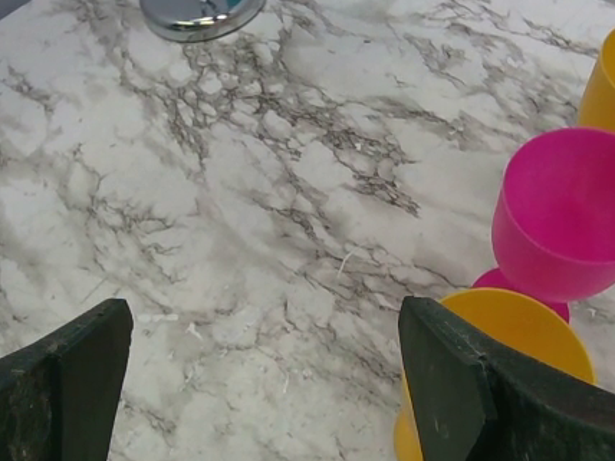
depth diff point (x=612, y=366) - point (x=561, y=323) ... 0.15 m
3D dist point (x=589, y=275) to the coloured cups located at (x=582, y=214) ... 0.07 m
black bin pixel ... no black bin in this image
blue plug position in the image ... not in frame
